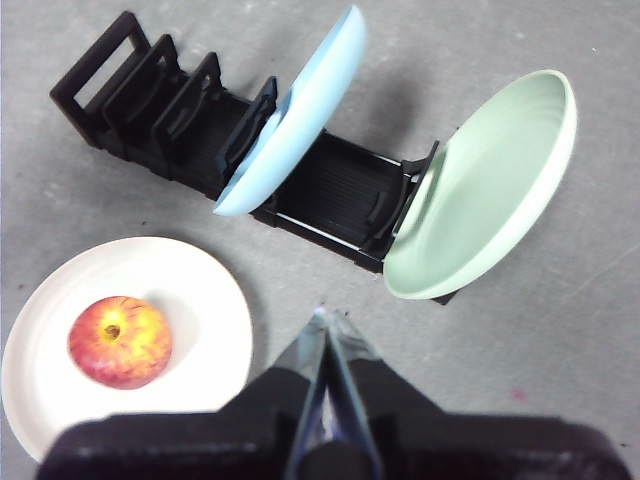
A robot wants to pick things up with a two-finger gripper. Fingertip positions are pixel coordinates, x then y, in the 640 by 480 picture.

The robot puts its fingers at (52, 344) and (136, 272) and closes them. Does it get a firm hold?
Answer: No

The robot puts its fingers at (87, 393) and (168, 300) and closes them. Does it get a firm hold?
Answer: Yes

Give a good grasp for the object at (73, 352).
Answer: [[97, 398], [156, 293]]

